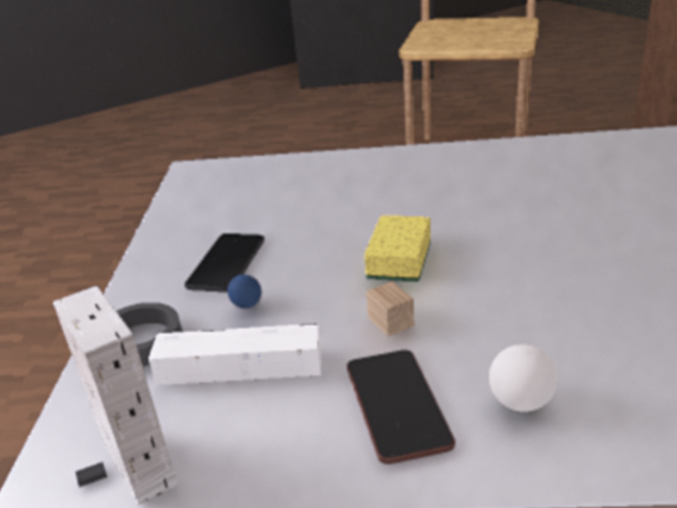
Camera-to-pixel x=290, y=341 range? 31 inches
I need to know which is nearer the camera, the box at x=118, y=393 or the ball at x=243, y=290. The box
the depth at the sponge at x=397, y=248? 37 inches
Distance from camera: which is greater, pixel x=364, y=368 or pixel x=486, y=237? Pixel x=486, y=237
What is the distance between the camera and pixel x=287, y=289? 37 inches
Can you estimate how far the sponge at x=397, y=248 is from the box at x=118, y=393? 18 inches
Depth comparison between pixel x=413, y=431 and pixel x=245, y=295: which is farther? Pixel x=245, y=295
